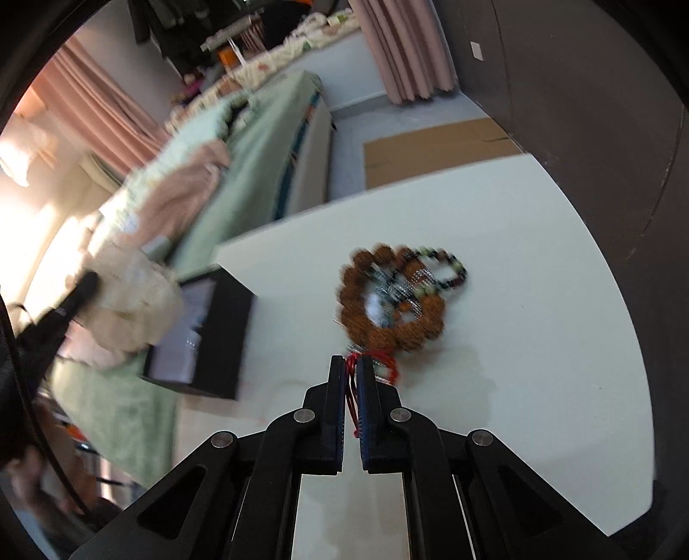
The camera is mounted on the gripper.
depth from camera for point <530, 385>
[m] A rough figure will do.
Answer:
approximately 0.14m
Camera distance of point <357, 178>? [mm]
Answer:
approximately 1047mm
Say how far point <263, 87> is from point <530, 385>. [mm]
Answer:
approximately 1797mm
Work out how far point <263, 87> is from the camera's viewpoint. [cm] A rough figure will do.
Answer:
approximately 118cm
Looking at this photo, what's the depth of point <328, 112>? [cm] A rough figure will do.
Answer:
approximately 128cm
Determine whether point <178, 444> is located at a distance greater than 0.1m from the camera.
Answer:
yes
